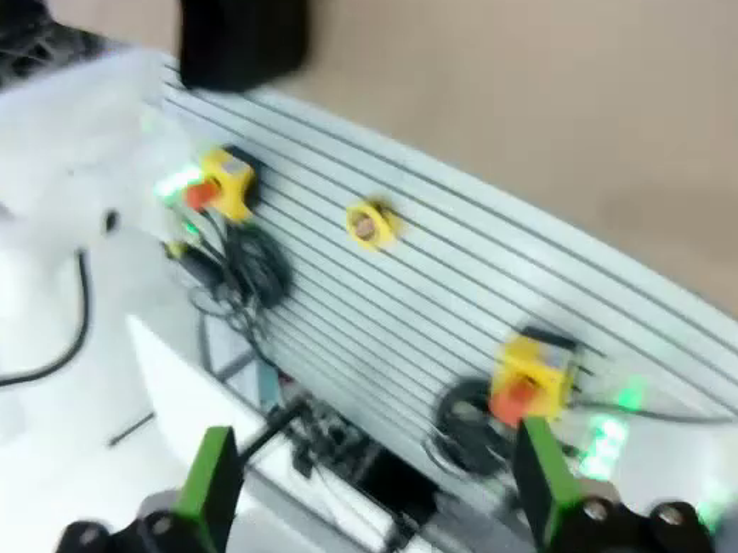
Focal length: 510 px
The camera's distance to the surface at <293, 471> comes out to 0.898 m.
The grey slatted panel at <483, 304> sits 0.576 m from the camera.
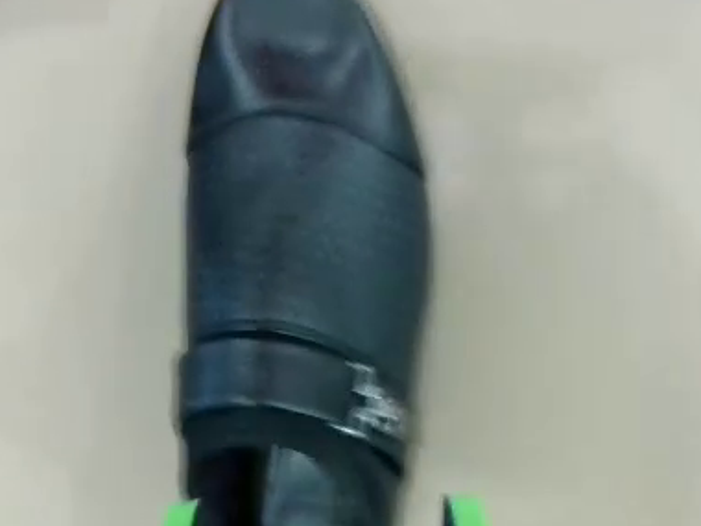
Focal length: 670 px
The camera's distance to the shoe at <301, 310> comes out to 0.210 m.
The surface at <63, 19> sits 0.262 m from the camera.
